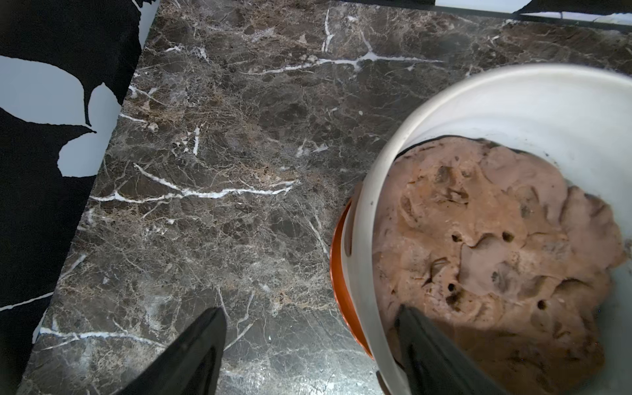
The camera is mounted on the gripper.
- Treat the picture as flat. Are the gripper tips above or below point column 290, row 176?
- Below.
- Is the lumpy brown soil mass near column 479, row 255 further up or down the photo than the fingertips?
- Up.
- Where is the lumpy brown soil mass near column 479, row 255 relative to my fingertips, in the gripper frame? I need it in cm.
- Right: 11.9 centimeters, down: 2.0 centimeters and forward: 5.7 centimeters.
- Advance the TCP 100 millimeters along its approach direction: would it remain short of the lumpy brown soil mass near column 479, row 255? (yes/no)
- No.
